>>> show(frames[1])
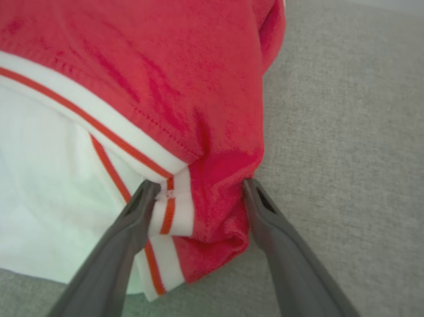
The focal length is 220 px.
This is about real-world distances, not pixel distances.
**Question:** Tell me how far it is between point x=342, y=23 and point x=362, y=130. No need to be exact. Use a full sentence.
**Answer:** The Euclidean distance from point x=342, y=23 to point x=362, y=130 measures 80 mm.

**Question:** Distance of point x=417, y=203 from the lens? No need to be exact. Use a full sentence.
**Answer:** The range from the camera to point x=417, y=203 is 93 mm.

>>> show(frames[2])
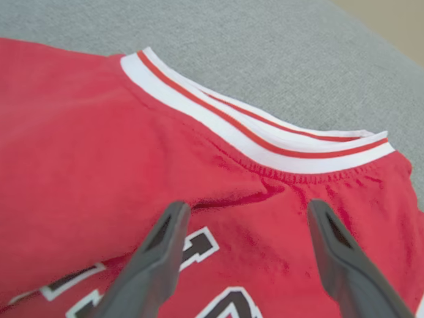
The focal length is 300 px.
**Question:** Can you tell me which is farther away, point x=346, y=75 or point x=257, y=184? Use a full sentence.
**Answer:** Between point x=346, y=75 and point x=257, y=184, the one lying at greater depth is point x=346, y=75.

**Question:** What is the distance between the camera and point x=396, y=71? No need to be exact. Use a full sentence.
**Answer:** Judging by eye, point x=396, y=71 is 332 mm from the camera.

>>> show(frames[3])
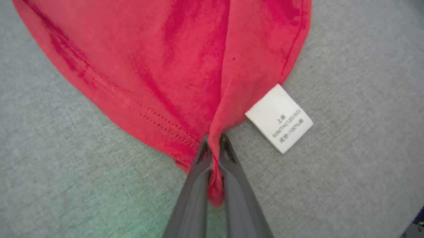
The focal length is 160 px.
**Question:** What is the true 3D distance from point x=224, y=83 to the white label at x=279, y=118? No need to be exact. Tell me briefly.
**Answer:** Straight-line distance, point x=224, y=83 to the white label at x=279, y=118: 36 mm.

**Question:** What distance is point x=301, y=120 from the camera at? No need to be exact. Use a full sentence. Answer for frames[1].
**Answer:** From the lens, point x=301, y=120 is about 109 mm away.

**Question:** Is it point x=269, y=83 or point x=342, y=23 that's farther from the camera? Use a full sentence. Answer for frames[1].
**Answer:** Out of point x=269, y=83 and point x=342, y=23, the one further from the camera is point x=342, y=23.

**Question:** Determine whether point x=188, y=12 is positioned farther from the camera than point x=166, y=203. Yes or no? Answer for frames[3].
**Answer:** Yes

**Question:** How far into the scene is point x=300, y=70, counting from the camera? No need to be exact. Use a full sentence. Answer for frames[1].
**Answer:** Relative to the camera, point x=300, y=70 sits at a depth of 121 mm.

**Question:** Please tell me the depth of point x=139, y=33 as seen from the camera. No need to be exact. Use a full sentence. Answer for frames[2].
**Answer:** The photo places point x=139, y=33 at a depth of 225 mm.

